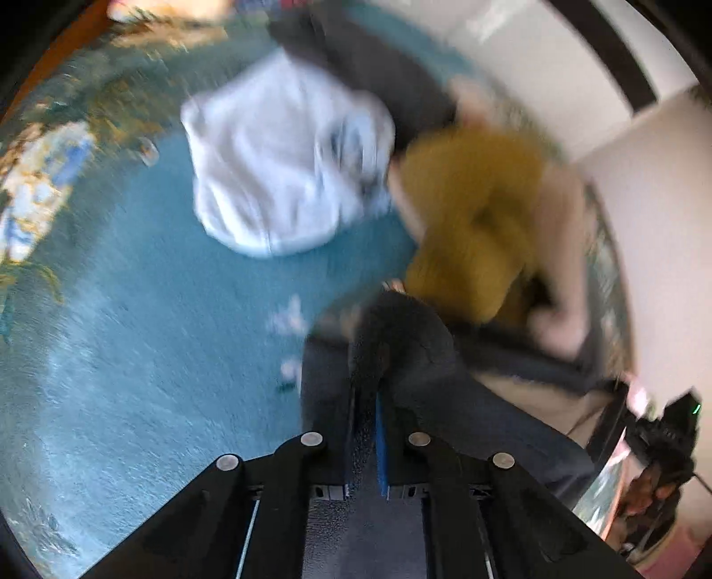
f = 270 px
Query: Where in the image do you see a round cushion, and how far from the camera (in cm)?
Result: I can't tell, because I don't see any round cushion.
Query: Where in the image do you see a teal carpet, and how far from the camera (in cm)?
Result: 133,356, 16.1 cm
